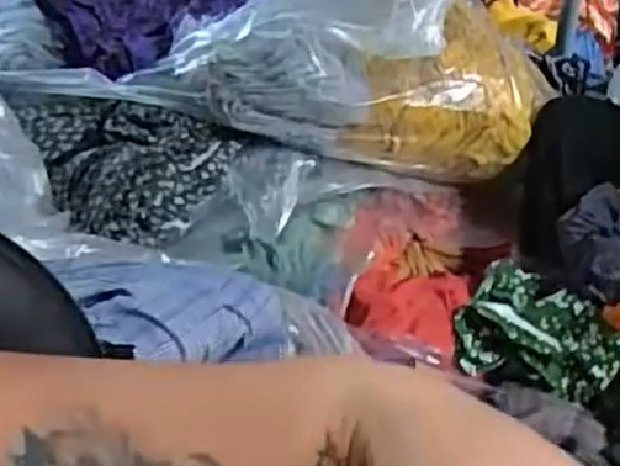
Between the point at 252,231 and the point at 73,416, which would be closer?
the point at 73,416

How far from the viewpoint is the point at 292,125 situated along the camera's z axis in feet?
3.840

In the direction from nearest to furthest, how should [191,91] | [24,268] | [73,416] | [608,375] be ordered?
[73,416] < [24,268] < [608,375] < [191,91]

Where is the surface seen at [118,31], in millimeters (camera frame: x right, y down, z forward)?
(-293, -317, 1297)

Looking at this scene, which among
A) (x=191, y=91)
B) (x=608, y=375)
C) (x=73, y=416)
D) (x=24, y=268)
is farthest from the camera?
(x=191, y=91)

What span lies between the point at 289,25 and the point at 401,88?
18.4 centimetres

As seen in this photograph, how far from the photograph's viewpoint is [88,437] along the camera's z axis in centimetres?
32.4

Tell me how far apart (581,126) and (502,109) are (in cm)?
16.3

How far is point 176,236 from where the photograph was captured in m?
1.193

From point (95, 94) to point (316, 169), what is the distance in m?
0.338

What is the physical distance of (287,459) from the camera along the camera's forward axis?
1.027ft

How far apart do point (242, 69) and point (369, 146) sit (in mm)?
219

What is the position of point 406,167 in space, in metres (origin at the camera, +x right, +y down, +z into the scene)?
(0.149, -0.103, 1.249)

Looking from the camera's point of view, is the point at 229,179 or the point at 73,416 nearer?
the point at 73,416

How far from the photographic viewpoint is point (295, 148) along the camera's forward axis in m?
1.201

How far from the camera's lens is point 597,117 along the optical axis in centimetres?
126.8

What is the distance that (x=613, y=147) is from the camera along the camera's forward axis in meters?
1.259

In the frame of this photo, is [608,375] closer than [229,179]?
Yes

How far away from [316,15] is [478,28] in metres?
0.280

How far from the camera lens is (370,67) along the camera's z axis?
1.185m

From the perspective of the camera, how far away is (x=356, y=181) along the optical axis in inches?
50.18

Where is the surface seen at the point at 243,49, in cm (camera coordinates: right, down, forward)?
(-9.1, -25.9, 115.1)

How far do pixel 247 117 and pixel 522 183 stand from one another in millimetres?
469
